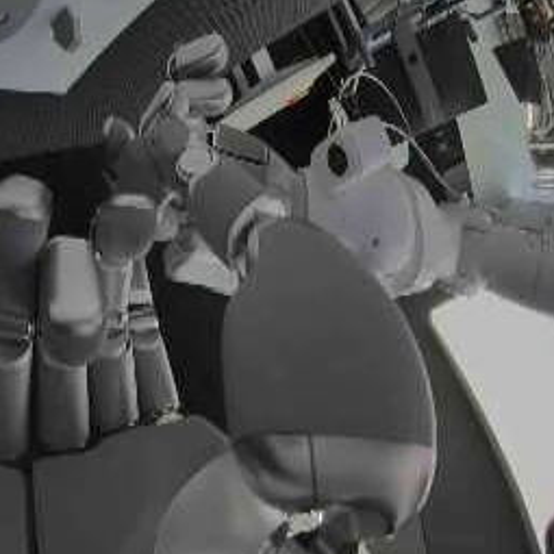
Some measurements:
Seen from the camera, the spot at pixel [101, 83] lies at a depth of 27.2 centimetres.
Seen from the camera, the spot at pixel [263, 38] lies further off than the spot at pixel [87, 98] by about 22.2 centimetres.
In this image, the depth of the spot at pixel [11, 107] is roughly 17.4 centimetres.
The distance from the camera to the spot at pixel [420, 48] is 99.7 centimetres.
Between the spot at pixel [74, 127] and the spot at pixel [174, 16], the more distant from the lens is the spot at pixel [74, 127].
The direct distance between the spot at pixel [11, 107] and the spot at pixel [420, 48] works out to 131.0 centimetres.
